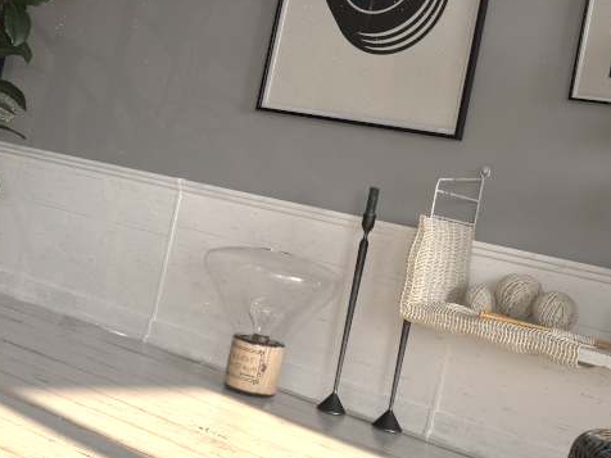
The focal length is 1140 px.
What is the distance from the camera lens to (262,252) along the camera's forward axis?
3466 mm

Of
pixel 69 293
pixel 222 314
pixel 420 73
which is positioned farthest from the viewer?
pixel 69 293

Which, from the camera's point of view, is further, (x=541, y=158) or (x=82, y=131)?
(x=82, y=131)

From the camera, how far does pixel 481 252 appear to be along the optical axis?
11.2 ft

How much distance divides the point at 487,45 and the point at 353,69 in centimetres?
48

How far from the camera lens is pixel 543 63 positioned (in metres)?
3.37

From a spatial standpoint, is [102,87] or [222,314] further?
[102,87]

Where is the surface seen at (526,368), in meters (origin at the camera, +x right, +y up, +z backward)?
(0.63, -0.39, -3.32)

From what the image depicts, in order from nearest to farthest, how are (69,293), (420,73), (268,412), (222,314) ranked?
(268,412), (420,73), (222,314), (69,293)

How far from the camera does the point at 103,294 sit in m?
4.33

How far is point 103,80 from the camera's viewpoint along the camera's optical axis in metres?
4.46

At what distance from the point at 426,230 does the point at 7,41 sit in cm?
184

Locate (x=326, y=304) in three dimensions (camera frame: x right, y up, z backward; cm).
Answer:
(7, -24, -374)

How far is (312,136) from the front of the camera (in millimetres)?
3839

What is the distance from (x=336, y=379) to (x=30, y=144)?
1.87 m

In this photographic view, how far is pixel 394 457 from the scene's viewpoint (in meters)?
3.07

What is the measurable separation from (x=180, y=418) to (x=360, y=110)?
1244mm

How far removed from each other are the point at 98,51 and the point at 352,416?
1.87 metres

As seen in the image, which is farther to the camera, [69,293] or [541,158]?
[69,293]

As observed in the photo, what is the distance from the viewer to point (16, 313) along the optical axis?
13.6 feet

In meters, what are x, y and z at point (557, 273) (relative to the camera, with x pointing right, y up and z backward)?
(0.72, -0.12, -3.29)

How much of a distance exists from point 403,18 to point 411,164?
48 cm

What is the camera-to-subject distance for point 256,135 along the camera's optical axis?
3981mm
